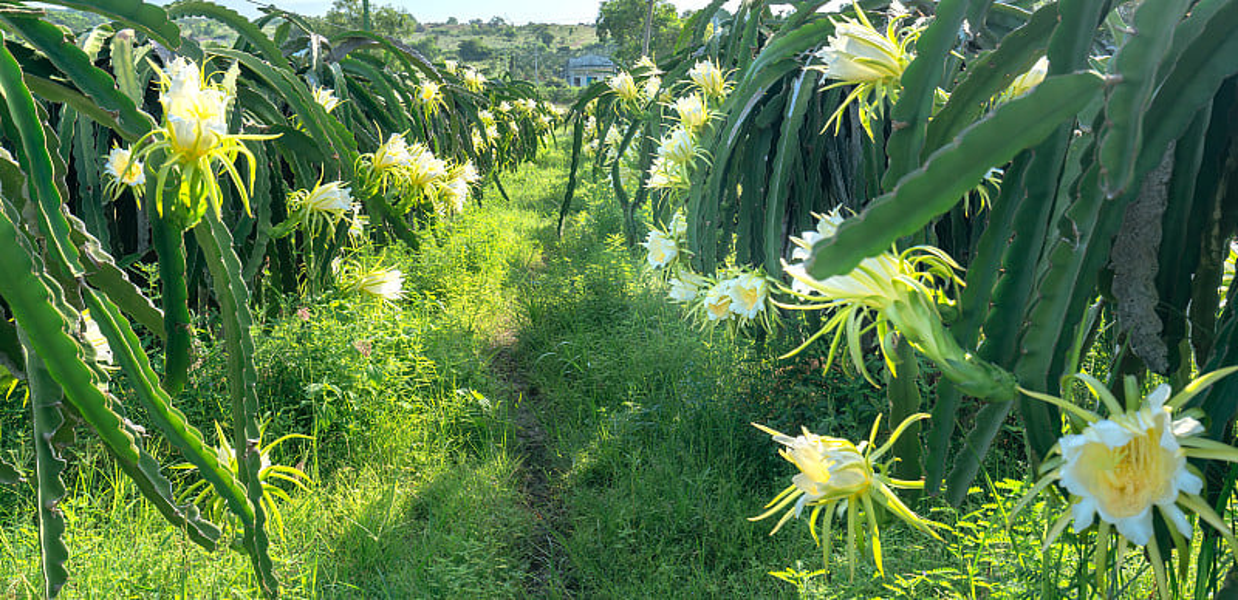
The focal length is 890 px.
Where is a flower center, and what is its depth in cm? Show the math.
Pixel: (1131, 475)
Edge pixels: (1105, 509), (1159, 444)
Apparent size = sqrt((1159 - 1105)^2 + (509 - 444)^2) = 85 px
Physical size: about 7.7 cm
Depth = focal length * physical size / apparent size = 890 * 7.7 / 85 = 80.6 cm
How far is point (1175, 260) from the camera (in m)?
1.038
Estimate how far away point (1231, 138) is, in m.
1.031
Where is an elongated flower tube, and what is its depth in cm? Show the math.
Pixel: (893, 308)
Edge pixels: (794, 252), (1014, 382)
Apparent size = sqrt((1014 - 794)^2 + (382 - 252)^2) = 256 px
Physical size: about 26.5 cm
Depth = focal length * physical size / apparent size = 890 * 26.5 / 256 = 92.1 cm
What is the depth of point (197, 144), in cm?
127.1
